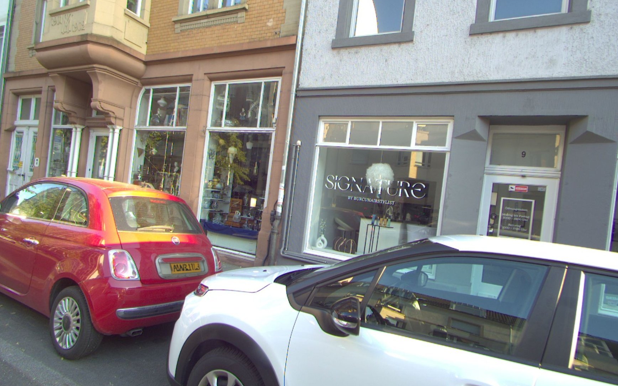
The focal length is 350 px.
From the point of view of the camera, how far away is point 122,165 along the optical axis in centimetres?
898

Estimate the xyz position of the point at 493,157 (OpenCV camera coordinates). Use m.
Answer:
(3.03, -0.55, 5.88)

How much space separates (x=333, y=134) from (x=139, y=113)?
5522 millimetres

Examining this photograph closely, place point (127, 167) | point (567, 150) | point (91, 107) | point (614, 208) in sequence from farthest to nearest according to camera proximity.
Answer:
point (91, 107) > point (127, 167) > point (567, 150) > point (614, 208)

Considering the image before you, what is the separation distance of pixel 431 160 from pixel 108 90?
27.3ft

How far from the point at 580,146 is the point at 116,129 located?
9636 mm

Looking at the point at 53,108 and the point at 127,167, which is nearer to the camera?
the point at 127,167

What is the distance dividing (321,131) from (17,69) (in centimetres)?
1199

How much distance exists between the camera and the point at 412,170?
36.4 feet

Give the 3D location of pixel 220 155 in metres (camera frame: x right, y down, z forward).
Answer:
(-2.28, -0.93, 8.98)

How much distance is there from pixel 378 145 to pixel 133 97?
6.68 metres

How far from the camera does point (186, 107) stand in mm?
8896

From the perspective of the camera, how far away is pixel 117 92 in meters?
8.73

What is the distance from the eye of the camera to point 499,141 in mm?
5891

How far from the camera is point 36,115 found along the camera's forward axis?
1182cm

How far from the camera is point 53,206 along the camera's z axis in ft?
11.2

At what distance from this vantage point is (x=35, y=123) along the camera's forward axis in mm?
11649

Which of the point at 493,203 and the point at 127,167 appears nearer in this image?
the point at 493,203

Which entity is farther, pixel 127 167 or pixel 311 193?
pixel 127 167

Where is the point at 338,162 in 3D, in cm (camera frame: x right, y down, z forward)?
(67, -67, 811)

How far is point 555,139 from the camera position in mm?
5536

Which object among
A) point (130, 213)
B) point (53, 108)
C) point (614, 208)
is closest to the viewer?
point (130, 213)

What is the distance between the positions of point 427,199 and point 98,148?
1407 cm
